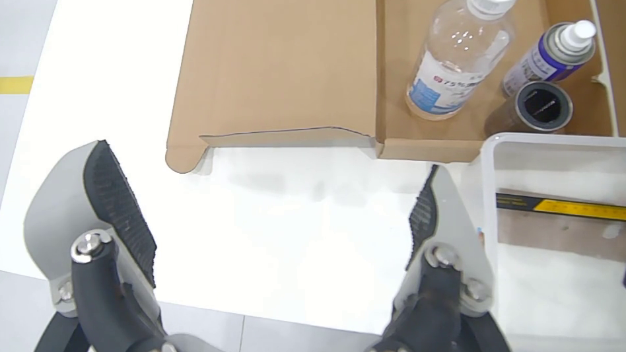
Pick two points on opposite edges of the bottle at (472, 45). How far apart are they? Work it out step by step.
Physical size ≈ 6.3 cm
Opposite edges: (429, 27), (502, 58)
Size in the image = √((502 - 429)² + (58 - 27)²) = 79 px
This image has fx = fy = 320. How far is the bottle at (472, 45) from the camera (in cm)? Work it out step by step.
Depth = focal length · physical size / size in the image = 320 · 6.3 / 79 = 25.5 cm
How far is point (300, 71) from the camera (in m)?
0.37
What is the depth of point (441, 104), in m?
0.32
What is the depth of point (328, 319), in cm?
34.5
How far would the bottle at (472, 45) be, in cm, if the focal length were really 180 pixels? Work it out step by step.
Depth = focal length · physical size / size in the image = 180 · 6.3 / 79 = 14.4 cm
